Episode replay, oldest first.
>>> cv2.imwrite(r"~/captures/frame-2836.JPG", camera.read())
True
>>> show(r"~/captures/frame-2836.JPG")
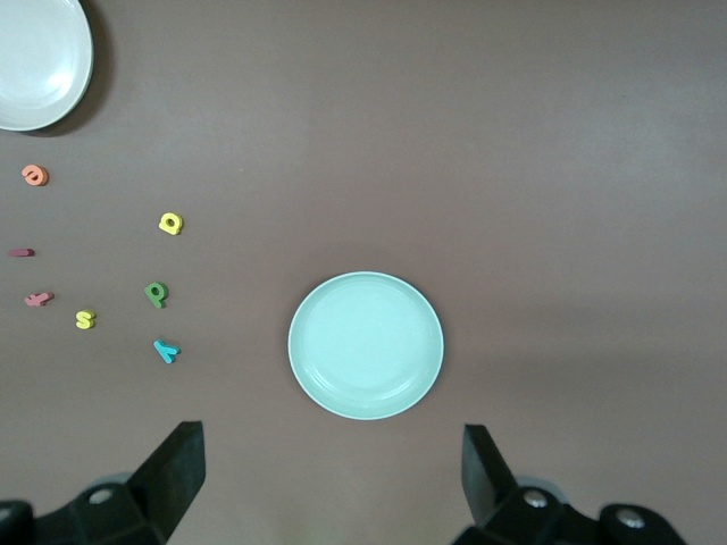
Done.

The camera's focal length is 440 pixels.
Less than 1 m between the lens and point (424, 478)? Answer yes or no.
yes

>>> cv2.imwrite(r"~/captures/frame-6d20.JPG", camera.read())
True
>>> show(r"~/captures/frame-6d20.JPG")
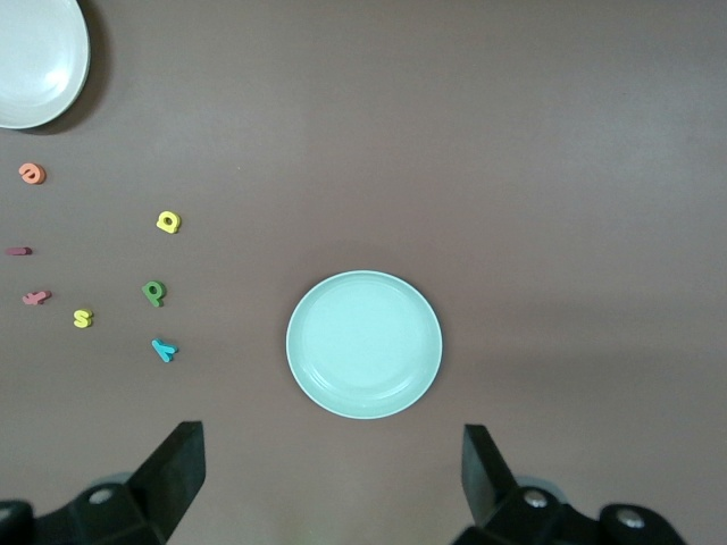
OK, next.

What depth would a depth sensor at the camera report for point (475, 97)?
0.525 m

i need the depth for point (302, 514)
0.636 m

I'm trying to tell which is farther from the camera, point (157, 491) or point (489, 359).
point (489, 359)

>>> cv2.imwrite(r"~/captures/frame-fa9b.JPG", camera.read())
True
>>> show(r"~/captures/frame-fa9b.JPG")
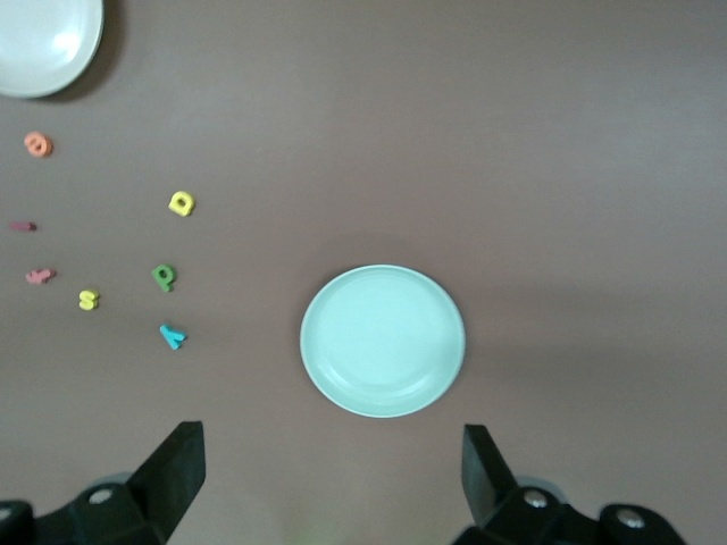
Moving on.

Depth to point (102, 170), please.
0.532 m

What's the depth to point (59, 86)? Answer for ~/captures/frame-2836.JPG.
0.535 m

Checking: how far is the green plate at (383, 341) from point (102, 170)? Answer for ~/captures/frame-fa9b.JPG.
0.404 m

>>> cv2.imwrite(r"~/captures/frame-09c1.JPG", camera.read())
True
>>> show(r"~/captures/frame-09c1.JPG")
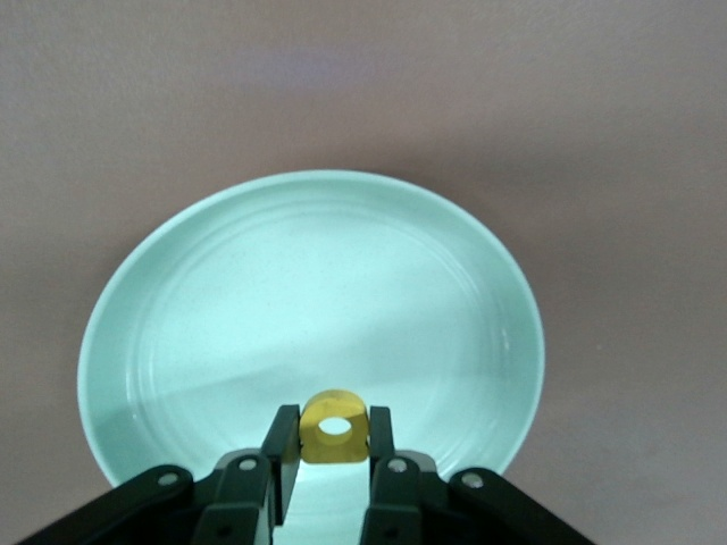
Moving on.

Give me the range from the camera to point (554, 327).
0.226 m

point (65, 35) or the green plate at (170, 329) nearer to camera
point (65, 35)

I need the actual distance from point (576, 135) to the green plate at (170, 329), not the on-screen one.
0.198 m

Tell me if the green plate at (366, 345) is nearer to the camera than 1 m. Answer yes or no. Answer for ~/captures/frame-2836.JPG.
yes

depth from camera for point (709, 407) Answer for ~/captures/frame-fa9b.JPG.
0.560 m

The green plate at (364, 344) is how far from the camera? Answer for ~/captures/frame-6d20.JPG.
0.582 m

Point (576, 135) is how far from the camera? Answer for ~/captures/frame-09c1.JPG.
0.195 m

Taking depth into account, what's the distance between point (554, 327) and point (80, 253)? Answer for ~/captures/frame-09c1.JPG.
0.223 m

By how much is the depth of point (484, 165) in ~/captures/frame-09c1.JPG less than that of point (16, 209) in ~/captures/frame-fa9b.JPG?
0.354 m

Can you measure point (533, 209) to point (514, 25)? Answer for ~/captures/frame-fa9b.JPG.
0.203 m

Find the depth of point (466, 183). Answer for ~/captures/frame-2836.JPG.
0.546 m

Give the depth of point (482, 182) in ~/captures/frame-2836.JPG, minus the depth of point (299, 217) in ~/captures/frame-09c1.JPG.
0.366 m

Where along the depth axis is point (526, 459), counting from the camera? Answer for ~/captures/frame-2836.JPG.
0.607 m

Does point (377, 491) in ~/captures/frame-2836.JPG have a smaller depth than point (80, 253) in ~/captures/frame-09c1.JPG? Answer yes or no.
no

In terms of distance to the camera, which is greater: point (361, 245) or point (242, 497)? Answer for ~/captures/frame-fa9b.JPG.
point (242, 497)

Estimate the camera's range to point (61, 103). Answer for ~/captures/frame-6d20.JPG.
0.526 m

